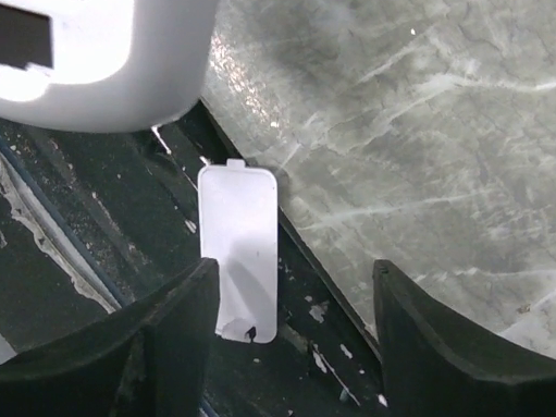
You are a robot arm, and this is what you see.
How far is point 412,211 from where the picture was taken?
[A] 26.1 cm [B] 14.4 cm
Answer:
B
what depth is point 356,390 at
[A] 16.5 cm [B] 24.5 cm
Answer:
A
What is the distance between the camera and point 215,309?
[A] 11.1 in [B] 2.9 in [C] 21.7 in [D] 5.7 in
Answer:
D
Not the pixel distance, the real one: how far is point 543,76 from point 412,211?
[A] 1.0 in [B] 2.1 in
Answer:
B
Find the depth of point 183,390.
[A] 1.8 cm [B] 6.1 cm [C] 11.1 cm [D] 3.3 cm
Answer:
C
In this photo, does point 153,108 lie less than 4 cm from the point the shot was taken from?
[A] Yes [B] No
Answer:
B
